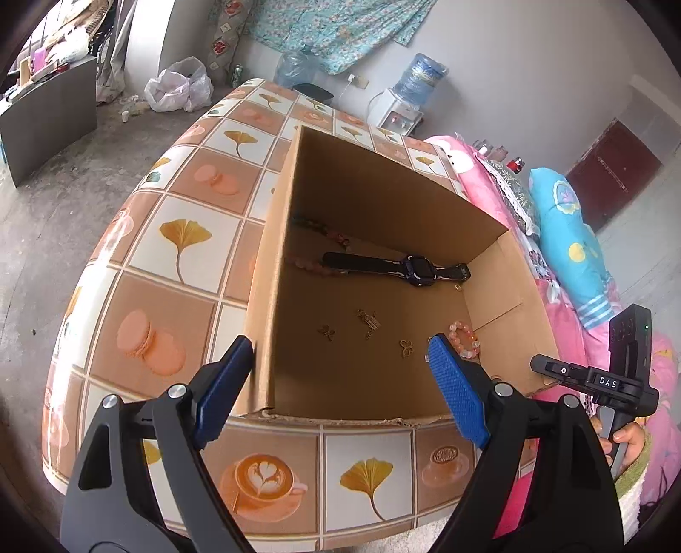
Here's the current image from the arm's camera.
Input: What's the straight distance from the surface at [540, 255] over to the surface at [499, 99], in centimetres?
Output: Roughly 182.1 cm in a straight line.
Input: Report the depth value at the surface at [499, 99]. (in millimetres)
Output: Looks like 1539 mm.
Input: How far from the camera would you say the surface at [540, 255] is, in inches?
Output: Somewhere near 23.7 in.
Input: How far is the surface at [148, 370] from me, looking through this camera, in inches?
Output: 5.8 in or so.
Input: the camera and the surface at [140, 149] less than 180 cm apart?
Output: yes
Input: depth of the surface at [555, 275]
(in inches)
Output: Roughly 23.7 in from the viewpoint.
